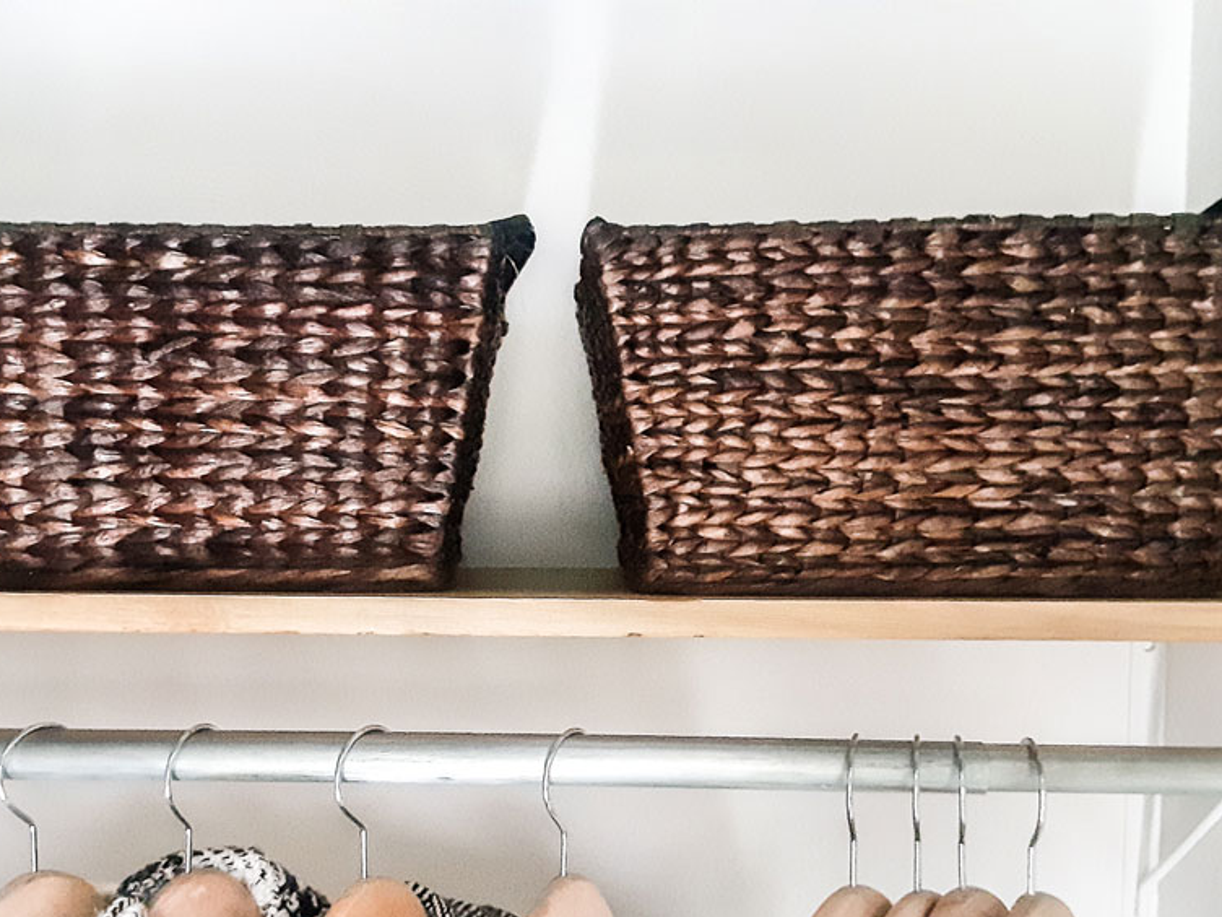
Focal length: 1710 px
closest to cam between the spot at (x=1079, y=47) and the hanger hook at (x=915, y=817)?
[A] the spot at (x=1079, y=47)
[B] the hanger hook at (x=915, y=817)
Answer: [B] the hanger hook at (x=915, y=817)
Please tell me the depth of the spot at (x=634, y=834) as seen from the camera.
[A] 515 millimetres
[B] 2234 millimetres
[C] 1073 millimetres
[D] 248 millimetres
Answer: [C] 1073 millimetres
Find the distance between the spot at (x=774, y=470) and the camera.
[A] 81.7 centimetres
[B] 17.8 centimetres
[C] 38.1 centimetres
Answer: [A] 81.7 centimetres
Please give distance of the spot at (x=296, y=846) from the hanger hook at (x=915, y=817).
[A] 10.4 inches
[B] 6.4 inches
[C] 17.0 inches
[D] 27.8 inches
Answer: [C] 17.0 inches
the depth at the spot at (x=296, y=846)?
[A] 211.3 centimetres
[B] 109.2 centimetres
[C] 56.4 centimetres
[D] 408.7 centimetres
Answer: [B] 109.2 centimetres
